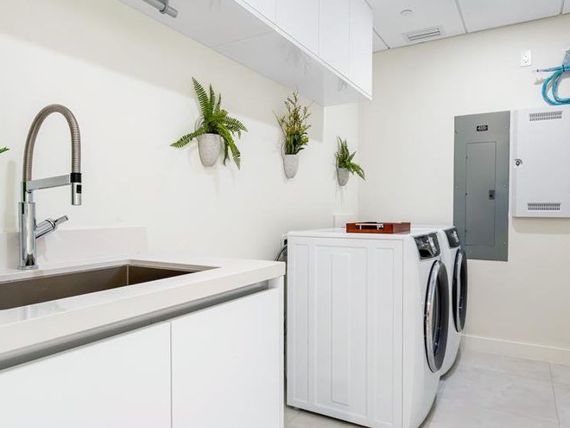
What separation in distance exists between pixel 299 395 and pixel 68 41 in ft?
6.49

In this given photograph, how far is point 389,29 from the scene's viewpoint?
3.25 m

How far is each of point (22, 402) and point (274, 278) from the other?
78cm

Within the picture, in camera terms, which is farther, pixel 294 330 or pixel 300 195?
pixel 300 195

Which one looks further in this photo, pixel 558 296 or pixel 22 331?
pixel 558 296

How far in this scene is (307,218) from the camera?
2.85m

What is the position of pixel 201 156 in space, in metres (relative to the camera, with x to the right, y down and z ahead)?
(-0.38, -0.27, 1.92)

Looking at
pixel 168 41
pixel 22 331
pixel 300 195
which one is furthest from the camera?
pixel 300 195

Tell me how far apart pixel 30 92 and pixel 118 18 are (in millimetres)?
470

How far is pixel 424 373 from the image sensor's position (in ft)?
6.82

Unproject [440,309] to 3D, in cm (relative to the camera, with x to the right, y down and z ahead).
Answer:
(88, 54, 238)

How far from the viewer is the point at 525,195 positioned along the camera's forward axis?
3.13 m

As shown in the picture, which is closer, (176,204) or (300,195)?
(176,204)

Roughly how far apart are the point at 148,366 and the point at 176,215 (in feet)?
3.35

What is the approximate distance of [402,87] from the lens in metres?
3.67

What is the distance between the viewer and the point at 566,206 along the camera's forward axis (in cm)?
300

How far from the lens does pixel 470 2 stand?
285 cm

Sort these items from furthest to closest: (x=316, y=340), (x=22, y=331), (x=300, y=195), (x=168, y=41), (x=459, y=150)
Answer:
(x=459, y=150) → (x=300, y=195) → (x=316, y=340) → (x=168, y=41) → (x=22, y=331)

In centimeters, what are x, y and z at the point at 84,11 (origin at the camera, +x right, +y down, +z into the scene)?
(-69, -70, 143)

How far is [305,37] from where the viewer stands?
1.93m

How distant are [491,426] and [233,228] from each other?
1.67 meters

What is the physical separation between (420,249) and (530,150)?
5.55ft

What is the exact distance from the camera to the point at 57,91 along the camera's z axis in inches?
53.6
